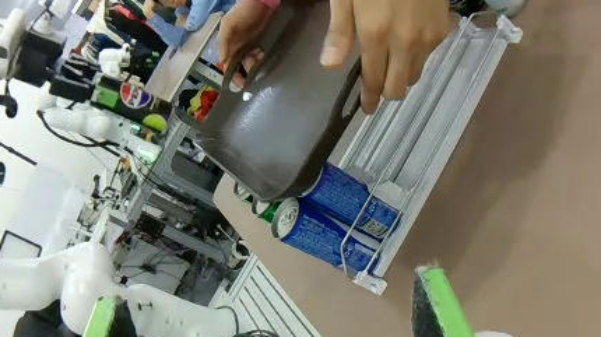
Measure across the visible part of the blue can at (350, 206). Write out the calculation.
Physical size ≈ 5.0 cm
Opposite edges: (342, 221), (365, 184)
Size in pixels = √((365 − 342)² + (221 − 184)²) = 44 px
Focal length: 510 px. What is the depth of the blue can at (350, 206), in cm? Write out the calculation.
Depth = focal length × physical size ÷ size in pixels = 510 × 5.0 ÷ 44 = 58.0 cm
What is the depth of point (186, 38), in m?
2.88
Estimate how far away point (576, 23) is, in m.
0.53
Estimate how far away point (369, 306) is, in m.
0.60
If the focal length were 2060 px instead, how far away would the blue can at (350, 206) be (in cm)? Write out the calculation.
Depth = focal length × physical size ÷ size in pixels = 2060 × 5.0 ÷ 44 = 234.1 cm
